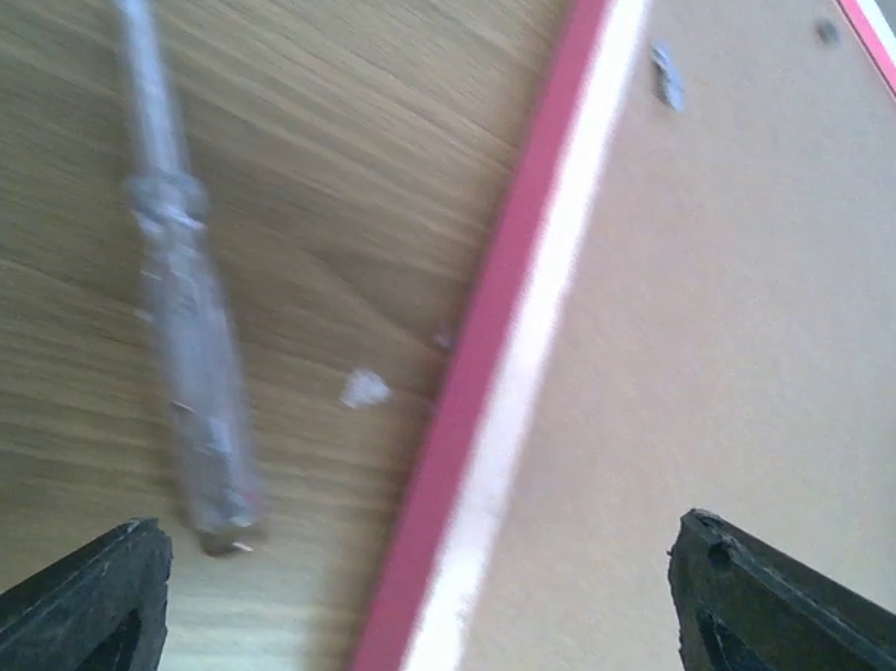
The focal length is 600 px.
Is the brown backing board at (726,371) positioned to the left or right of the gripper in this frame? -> right
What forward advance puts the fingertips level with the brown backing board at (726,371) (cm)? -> 13.0
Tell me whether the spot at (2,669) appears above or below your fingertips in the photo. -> below
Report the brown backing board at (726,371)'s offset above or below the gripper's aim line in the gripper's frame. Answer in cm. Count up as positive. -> -3.8
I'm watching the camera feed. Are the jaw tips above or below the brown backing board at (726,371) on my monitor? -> below
